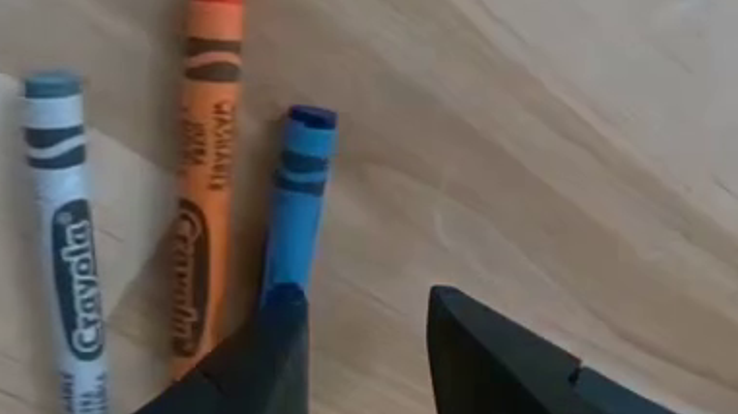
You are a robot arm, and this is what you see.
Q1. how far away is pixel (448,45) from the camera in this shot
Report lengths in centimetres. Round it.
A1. ~11 cm.

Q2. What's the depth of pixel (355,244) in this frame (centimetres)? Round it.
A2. ~12 cm.

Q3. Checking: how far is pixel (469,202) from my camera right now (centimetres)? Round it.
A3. ~12 cm.

